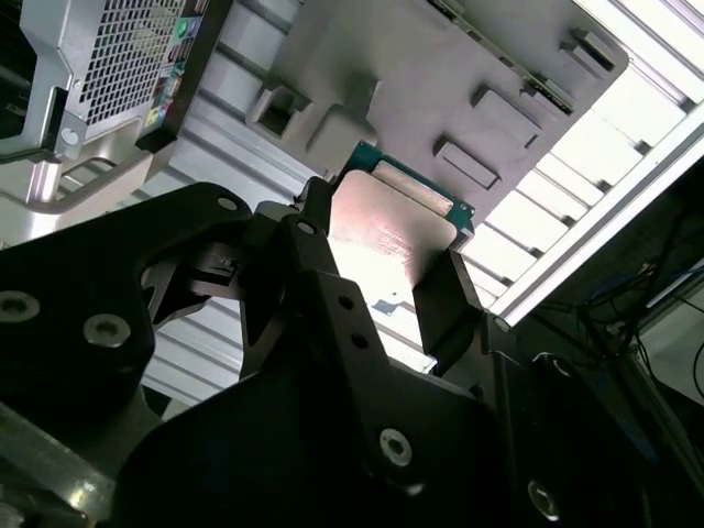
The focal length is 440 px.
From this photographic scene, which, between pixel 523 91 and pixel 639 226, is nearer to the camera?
pixel 523 91

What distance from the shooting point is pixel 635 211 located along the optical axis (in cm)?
37.3

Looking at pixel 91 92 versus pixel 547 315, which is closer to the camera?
pixel 91 92

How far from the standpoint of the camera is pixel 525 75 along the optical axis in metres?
0.306

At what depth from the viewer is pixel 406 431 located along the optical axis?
6.8cm

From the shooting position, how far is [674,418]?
1.059 metres

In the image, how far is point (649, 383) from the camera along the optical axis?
105.4 cm

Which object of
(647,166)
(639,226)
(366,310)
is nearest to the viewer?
(366,310)

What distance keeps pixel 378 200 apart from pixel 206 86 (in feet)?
0.890

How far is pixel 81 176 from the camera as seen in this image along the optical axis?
0.278 metres

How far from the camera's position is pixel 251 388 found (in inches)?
2.82

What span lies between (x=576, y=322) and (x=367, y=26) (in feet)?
4.228

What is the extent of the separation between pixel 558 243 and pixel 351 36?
253 millimetres

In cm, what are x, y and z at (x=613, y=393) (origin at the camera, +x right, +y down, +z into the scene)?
(94.9, 48.0, 155.9)

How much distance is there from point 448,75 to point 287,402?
0.313m

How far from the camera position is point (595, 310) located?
1.286 metres

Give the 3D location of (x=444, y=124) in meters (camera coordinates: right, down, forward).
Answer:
(0.075, -0.108, 0.345)

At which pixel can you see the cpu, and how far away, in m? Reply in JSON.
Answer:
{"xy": [392, 220], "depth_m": 0.149}
